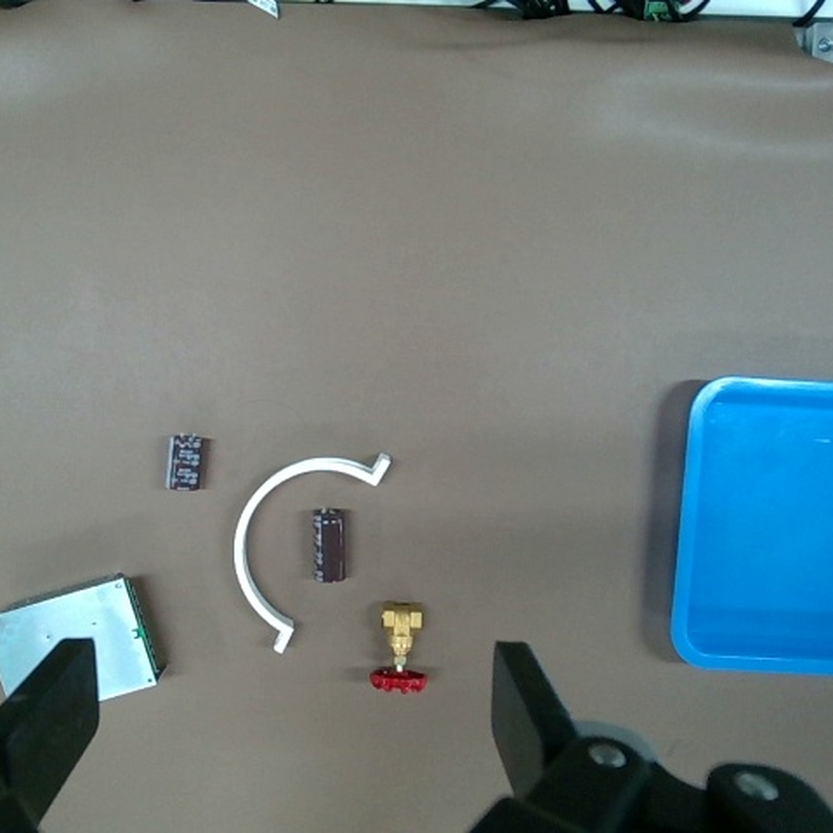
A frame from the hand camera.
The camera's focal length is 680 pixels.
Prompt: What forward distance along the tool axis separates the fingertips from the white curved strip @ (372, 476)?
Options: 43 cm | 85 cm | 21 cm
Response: 43 cm

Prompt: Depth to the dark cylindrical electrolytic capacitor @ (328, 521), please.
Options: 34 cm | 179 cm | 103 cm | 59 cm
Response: 59 cm

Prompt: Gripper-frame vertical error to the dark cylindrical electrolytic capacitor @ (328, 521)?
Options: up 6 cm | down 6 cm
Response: down 6 cm

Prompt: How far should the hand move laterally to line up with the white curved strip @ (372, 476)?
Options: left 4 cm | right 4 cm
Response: right 4 cm

